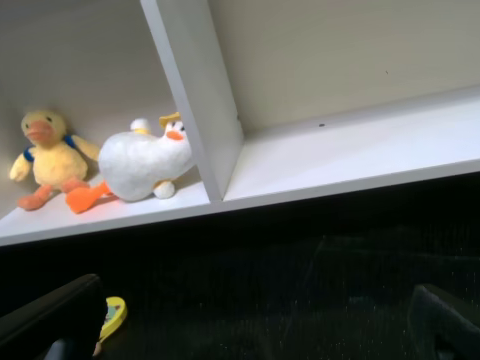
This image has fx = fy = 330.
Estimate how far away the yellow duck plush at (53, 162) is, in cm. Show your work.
True span ≈ 11.6 cm
Opposite edges: (44, 203), (64, 120)
Span in pixels = √((64 − 44)² + (203 − 120)²) = 85 px
Distance from the camera = focal length × true span ÷ span in pixels = 330 × 11.6 ÷ 85 = 45.0 cm
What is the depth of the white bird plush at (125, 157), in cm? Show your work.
True span ≈ 7.4 cm
Opposite edges: (121, 133), (132, 200)
Span in pixels = √((132 − 121)² + (200 − 133)²) = 68 px
Distance from the camera = focal length × true span ÷ span in pixels = 330 × 7.4 ÷ 68 = 35.9 cm
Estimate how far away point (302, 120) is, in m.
0.484
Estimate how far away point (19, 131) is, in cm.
46.8
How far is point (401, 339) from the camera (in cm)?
24.9
